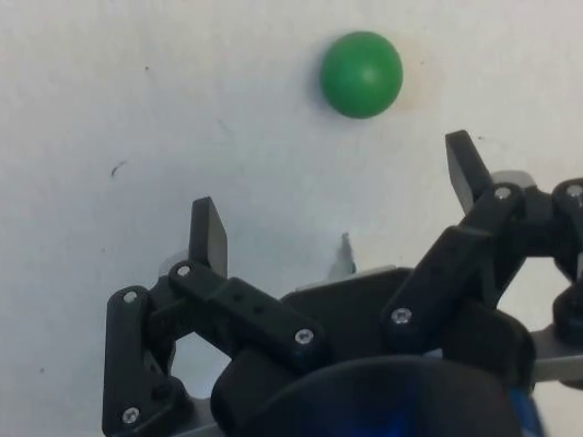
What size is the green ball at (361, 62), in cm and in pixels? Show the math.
Physical size ≈ 4.3 cm
Edge pixels: (361, 32), (361, 117)
Apparent size = 117 - 32 = 85 px
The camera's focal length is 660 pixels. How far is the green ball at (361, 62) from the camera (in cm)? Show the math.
Distance from the camera = focal length * physical size / apparent size = 660 * 4.3 / 85 = 33.4 cm
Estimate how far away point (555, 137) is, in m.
0.389
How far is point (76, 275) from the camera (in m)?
0.492
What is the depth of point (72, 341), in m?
0.535
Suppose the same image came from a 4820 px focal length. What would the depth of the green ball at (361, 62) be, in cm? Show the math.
Distance from the camera = focal length * physical size / apparent size = 4820 * 4.3 / 85 = 243.8 cm
